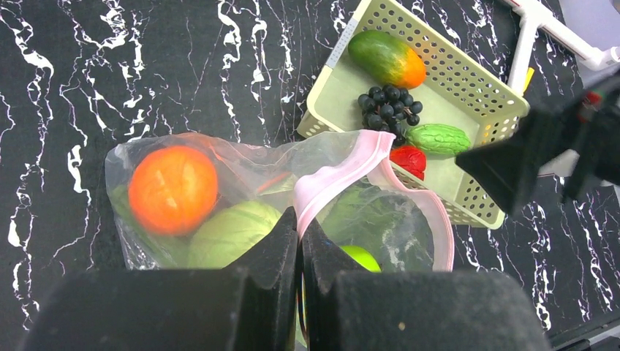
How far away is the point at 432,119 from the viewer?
1.637 feet

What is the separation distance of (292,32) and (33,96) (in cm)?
32.2

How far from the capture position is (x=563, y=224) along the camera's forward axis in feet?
1.824

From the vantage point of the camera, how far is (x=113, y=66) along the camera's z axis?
1.205 ft

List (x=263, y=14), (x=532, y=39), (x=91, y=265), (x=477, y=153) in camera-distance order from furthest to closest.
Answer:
(x=532, y=39) > (x=263, y=14) > (x=91, y=265) > (x=477, y=153)

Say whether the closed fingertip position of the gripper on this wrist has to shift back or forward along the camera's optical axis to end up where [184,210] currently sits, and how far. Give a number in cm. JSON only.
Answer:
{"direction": "forward", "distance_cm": 12.2}

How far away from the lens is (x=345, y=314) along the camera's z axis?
0.032 meters

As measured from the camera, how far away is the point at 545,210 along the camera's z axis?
547mm

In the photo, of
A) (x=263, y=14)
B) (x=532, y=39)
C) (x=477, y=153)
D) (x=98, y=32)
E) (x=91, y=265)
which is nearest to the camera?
(x=477, y=153)

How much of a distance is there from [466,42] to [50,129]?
63.5 centimetres

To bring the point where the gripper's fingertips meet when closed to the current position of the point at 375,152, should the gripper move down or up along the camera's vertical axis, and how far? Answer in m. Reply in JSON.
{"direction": "up", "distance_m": 0.028}

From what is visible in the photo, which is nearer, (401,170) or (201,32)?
(401,170)

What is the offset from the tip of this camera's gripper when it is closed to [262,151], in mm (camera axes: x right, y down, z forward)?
(-49, -52, 247)

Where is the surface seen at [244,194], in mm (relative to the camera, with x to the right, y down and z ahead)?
(-55, 14, 291)

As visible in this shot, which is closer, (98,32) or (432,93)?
(98,32)

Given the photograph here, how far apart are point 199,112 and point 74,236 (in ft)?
0.625

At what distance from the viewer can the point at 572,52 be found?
0.642 m

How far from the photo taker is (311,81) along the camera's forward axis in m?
0.446

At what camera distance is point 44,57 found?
34.6cm

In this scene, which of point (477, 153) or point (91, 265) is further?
point (91, 265)

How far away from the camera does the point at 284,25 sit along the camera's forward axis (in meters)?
0.449

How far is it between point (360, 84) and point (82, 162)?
0.369 metres

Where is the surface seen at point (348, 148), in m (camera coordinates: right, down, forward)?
(0.018, -0.013, 0.133)

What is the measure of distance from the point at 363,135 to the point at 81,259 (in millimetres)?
336

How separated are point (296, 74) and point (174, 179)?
24.7 centimetres

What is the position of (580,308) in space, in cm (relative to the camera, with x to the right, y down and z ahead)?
(47.4, 22.2, 53.5)

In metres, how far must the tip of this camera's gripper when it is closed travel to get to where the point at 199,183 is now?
0.157
